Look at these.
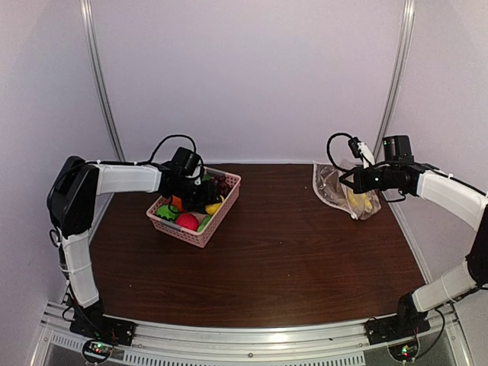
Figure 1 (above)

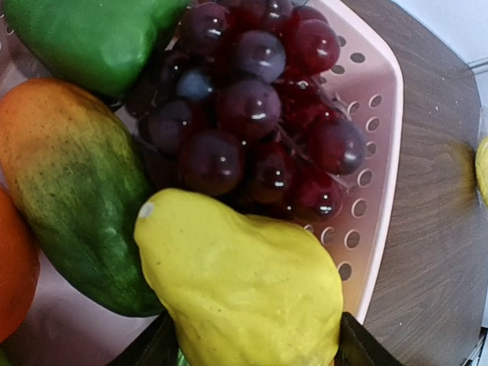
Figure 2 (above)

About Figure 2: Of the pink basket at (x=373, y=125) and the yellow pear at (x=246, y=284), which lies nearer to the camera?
The yellow pear
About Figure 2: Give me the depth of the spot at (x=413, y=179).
~25.3 cm
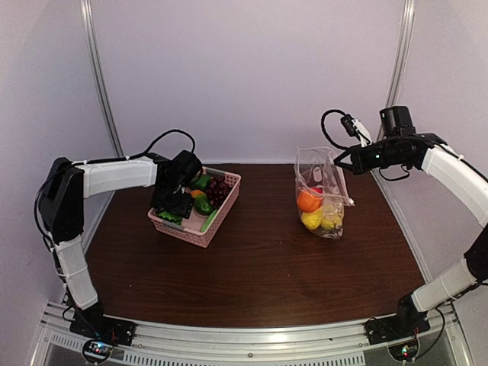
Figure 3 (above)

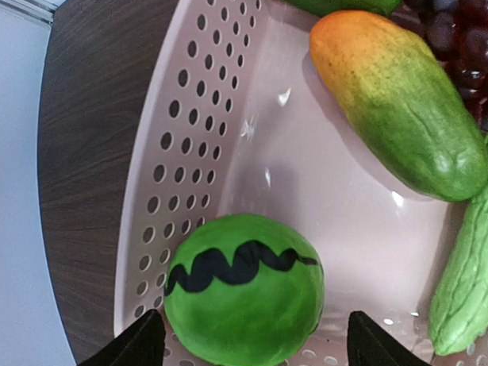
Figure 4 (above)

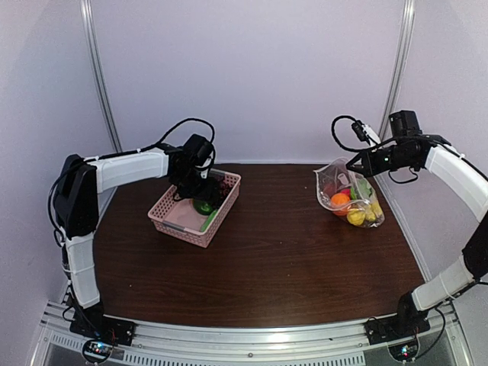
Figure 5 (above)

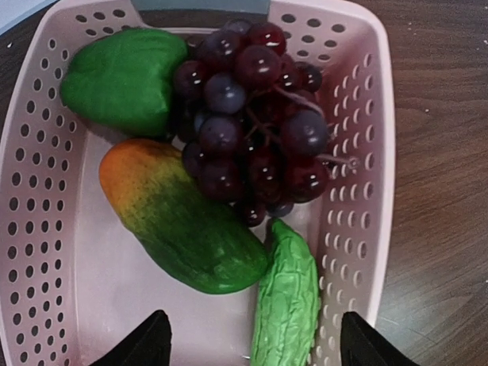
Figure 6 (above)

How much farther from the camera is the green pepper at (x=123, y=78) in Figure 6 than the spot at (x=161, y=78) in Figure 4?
2.7 cm
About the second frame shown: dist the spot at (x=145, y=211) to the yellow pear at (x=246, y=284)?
~3.7 cm
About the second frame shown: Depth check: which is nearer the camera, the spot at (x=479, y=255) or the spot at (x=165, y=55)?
The spot at (x=165, y=55)
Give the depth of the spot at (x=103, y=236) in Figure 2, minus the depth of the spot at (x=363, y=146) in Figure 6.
-4.9 cm
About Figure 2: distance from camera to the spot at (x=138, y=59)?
~8.3 cm
